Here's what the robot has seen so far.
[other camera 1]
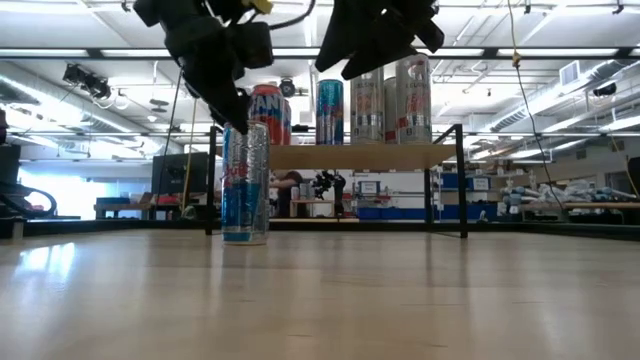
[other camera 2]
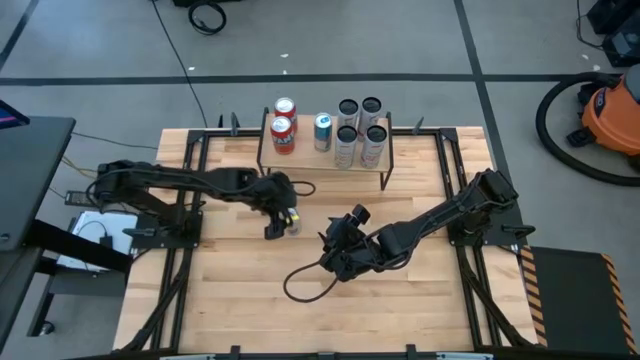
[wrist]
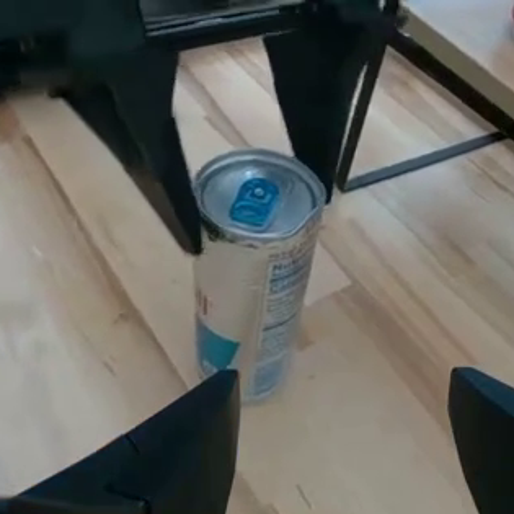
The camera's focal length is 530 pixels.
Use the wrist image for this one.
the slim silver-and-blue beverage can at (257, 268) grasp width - 5 centimetres
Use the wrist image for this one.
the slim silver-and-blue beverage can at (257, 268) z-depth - 20 centimetres
